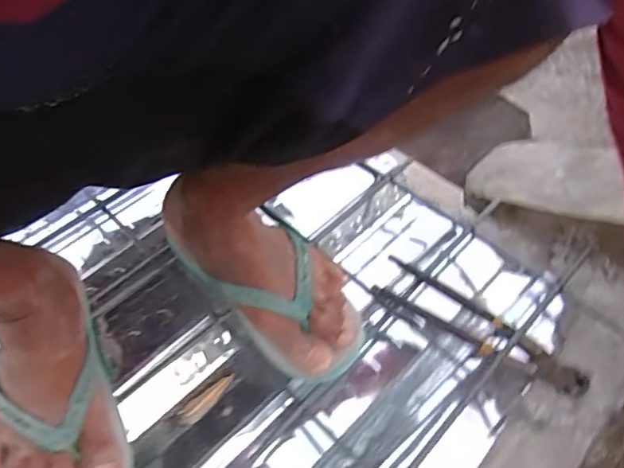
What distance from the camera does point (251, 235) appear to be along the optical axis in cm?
51.5

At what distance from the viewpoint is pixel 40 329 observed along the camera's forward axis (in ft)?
1.459

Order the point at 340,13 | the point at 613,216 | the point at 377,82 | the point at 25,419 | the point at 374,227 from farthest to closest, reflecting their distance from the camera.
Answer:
the point at 374,227
the point at 613,216
the point at 25,419
the point at 377,82
the point at 340,13

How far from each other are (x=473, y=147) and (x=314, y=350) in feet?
2.986

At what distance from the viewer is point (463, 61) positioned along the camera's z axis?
26.2cm

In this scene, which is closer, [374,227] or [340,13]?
[340,13]

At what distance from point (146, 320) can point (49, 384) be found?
0.432ft

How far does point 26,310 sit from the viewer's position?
0.442 meters

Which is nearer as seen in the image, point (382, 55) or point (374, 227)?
point (382, 55)

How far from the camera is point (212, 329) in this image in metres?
0.553

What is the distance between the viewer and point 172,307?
1.846 feet

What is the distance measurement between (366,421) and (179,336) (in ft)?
0.663

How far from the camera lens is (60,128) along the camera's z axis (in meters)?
0.359

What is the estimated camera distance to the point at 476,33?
0.813 ft

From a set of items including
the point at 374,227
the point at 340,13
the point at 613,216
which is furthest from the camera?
the point at 374,227

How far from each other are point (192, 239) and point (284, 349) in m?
0.142

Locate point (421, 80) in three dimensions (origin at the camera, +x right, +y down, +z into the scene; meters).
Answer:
(0.055, -0.077, 0.278)

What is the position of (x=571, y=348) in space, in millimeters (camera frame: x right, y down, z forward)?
(260, 115, 563)

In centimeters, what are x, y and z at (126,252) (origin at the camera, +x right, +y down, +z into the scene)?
(-21.6, 2.2, 61.8)

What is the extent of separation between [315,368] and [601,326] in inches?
11.60

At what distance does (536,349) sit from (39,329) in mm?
471

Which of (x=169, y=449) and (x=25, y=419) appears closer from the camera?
(x=25, y=419)

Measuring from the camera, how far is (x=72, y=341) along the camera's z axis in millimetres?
459
